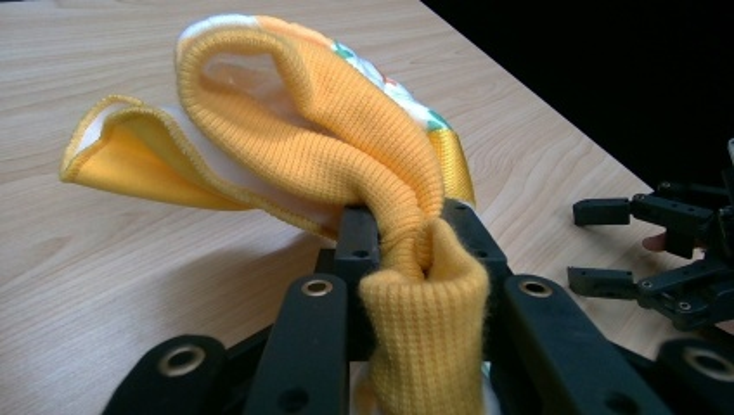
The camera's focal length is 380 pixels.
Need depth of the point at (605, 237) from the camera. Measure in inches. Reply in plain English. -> From where the picture was taken, the point at (605, 237) is about 12.7 inches away.
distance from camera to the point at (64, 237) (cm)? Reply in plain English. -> The camera is separated from the point at (64, 237) by 20.4 centimetres.
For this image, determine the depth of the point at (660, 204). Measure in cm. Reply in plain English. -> Measured from the camera, the point at (660, 204) is 27.6 centimetres away.
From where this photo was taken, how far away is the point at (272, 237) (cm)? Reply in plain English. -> In this image, the depth of the point at (272, 237) is roughly 23.8 centimetres.
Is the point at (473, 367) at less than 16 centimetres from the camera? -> yes
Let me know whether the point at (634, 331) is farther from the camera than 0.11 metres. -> yes
